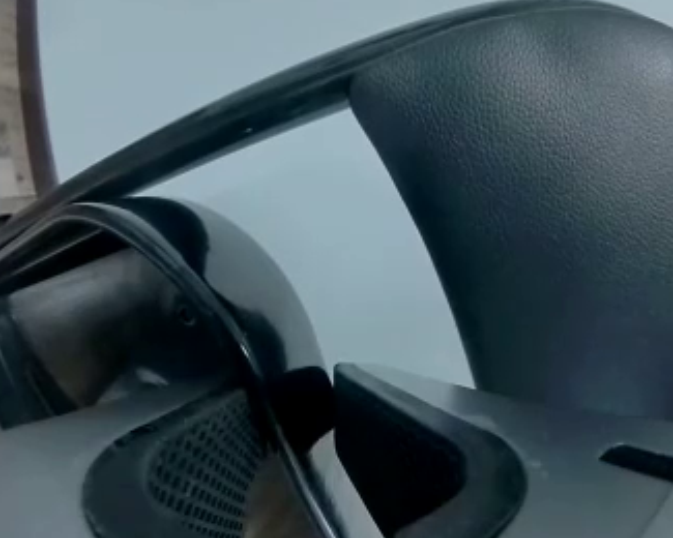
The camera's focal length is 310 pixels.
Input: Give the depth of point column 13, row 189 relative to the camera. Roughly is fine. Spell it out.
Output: forty-nine centimetres
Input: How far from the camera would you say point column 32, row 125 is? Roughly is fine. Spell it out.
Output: fifty centimetres
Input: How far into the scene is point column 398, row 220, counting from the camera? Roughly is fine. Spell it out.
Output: forty-four centimetres
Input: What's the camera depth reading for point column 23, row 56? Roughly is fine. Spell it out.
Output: forty-six centimetres
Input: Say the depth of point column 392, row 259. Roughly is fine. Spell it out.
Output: forty-six centimetres
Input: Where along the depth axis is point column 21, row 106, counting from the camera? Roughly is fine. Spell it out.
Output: forty-nine centimetres
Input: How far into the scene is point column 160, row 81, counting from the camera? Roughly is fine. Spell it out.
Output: forty-four centimetres
